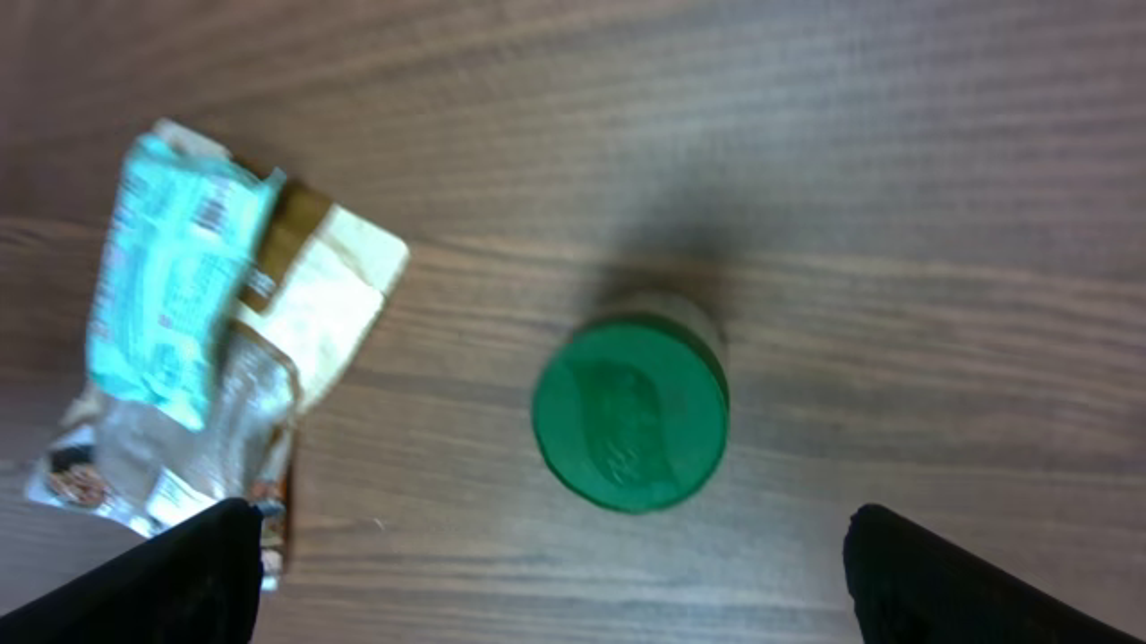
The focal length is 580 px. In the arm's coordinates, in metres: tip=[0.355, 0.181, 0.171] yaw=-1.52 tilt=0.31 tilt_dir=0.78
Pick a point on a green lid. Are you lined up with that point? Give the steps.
Green lid: pixel (631, 396)
Spot straight below the gripper: (630, 371)
Gap right in the image ≈ 0.001 m
Gap up in the image ≈ -0.008 m
Image right, in the arm's axes = (cos(yaw), sin(yaw)) = (cos(-1.52), sin(-1.52)) = (0.051, -0.999)
Image up, in the arm's axes = (-sin(yaw), cos(yaw)) = (0.999, 0.051)
Move = gap right × image right + gap up × image up = 0.001 × (0.051, -0.999) + (-0.008) × (0.999, 0.051) = (-0.008, -0.001) m
Goal = tip + move = (0.355, 0.181) + (-0.008, -0.001) = (0.347, 0.180) m
Distance to move = √((-0.008)² + (-0.001)²) = 0.008 m
Lined up (within 0.02 m)? 0.008 < 0.02, so yes
